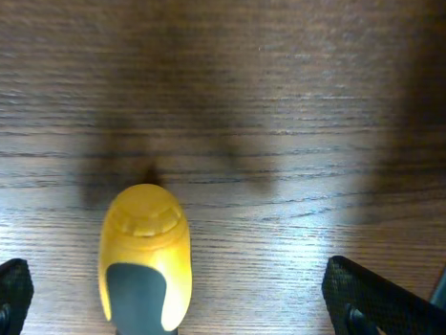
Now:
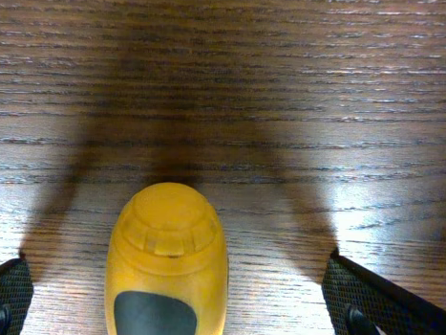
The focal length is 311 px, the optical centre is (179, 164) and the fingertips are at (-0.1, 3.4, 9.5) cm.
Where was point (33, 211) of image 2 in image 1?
[40, 209]
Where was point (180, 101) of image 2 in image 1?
[152, 122]
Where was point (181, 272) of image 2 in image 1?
[152, 247]
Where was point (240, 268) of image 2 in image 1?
[207, 251]
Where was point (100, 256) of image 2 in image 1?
[94, 244]
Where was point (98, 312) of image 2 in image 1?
[94, 291]
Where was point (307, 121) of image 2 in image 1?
[250, 134]
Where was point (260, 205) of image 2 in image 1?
[219, 199]
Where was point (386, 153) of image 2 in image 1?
[312, 158]
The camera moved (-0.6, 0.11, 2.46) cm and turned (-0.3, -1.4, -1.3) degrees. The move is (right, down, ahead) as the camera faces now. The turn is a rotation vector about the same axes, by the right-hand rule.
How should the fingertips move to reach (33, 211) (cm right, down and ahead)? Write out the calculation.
Same point in image 1: (40, 209)
Lens distortion: small
With the camera's turn undone = (40, 209) rotated by (0.3, 1.4, 1.3) degrees = (48, 204)
Disparity in x = 48 − 33 = 15 px
Pixels from centre = 48 − 179 = -131 px
Depth = (focal length × move right − pixels from centre × move ahead) / disparity = (311 × (-0.6) − (-131) × 2.46) / 15 = (-186.6 − (-322.26)) / 15 = 135.66 / 15 = 9.0 cm
Right of the camera = (x − centre x) × depth / focal length = (33 − 179) × 9.0 / 311 = -4.2 cm
Down from the camera = (y − centre y) × depth / focal length = (211 − 164) × 9.0 / 311 = 1.4 cm
From the fingertips = (right, down, depth) − fingertips = (-4.2, 1.4, 9.0) − (-0.1, 3.4, 9.5) = (-4.1, -2.0, -0.5) cm
Would closing now pinch that exact spot? no
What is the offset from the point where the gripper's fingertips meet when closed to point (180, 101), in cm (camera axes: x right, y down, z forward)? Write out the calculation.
Same point in image 1: (152, 122)
Lens distortion: small
With the camera's turn undone = (152, 122) rotated by (0.3, 1.4, 1.3) degrees = (161, 120)
Disparity in x = 161 − 180 = -19 px
Pixels from centre = 161 − 179 = -18 px
Depth = (focal length × move right − pixels from centre × move ahead) / disparity = (311 × (-0.6) − (-18) × 2.46) / (-19) = (-186.6 − (-44.28)) / (-19) = -142.32 / (-19) = 7.5 cm
Right of the camera = (x − centre x) × depth / focal length = (180 − 179) × 7.5 / 311 = 0.0 cm
Down from the camera = (y − centre y) × depth / focal length = (101 − 164) × 7.5 / 311 = -1.5 cm
From the fingertips = (right, down, depth) − fingertips = (0.0, -1.5, 7.5) − (-0.1, 3.4, 9.5) = (0.1, -4.9, -2.0) cm
Would closing now pinch that exact spot? no
